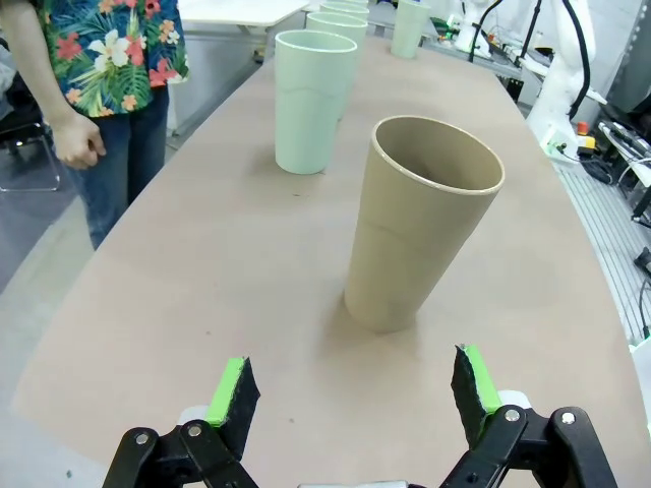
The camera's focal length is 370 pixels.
How wide is the tan cup, for grasping purposes?
=> 7.3 centimeters.
Can you tell how far the tan cup is from the camera?
=> 20.2 centimeters.
Estimate, in the real 3D scene, the distance from the tan cup located at [422, 225] to the brown desk located at [184, 264].
=> 22.6 centimeters.
Please tell me the depth of the brown desk as seen from the camera.
=> 32.6 centimeters.
